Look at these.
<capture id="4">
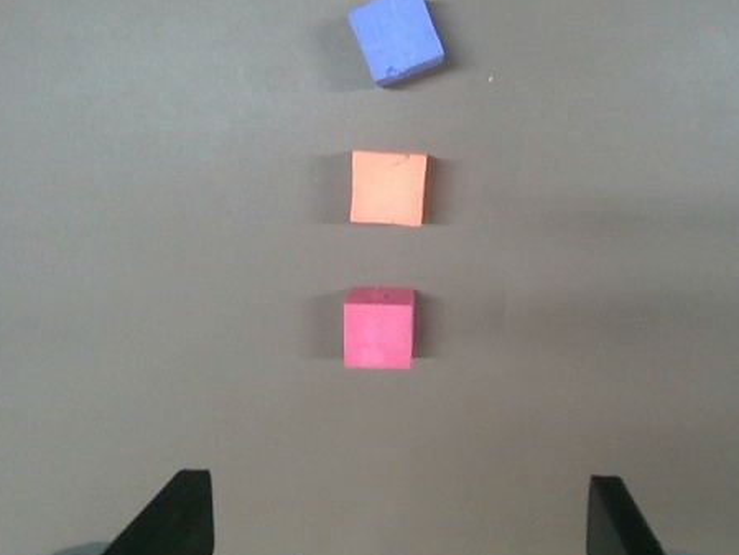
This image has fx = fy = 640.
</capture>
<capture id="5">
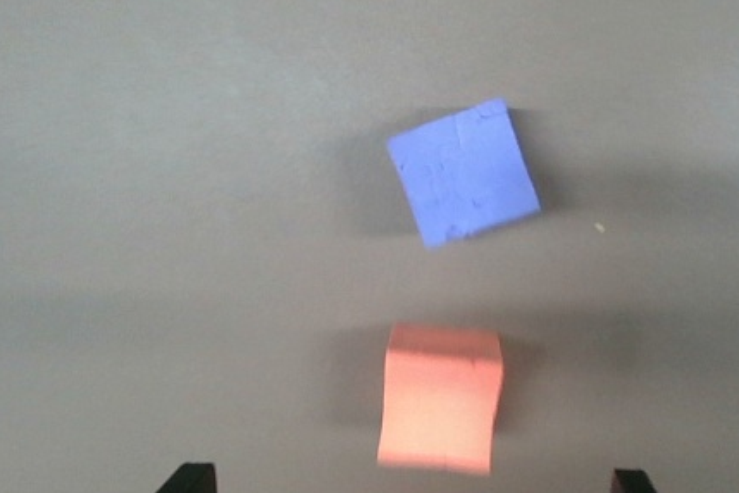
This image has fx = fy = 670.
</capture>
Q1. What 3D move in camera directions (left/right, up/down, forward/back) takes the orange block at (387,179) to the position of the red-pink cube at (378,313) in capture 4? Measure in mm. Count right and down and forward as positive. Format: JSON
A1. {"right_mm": -8, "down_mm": 114, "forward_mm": 15}

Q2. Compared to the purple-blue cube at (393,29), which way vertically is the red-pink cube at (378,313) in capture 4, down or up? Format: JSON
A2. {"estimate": "down"}

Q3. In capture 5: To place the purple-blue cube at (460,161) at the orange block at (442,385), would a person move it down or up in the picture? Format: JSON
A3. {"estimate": "down"}

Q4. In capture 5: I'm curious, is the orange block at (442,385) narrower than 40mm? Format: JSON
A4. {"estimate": false}

